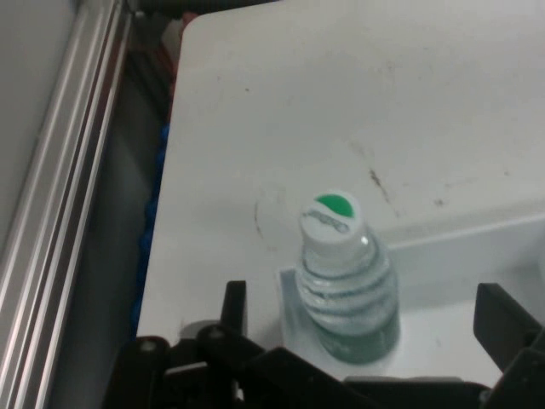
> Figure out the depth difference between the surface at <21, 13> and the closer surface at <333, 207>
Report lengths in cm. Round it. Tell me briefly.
Approximately 40 cm.
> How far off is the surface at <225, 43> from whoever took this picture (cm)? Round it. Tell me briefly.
Roughly 64 cm from the viewpoint.
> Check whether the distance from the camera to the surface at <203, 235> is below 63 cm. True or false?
True
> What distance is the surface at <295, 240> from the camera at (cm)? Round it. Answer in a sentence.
I'd estimate 47 cm.
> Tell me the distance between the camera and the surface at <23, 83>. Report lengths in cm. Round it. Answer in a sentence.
The camera is 64 cm from the surface at <23, 83>.
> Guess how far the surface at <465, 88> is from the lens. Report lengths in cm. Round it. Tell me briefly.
Approximately 52 cm.
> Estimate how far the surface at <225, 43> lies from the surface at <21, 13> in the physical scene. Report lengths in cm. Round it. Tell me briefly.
Best guess: 26 cm.
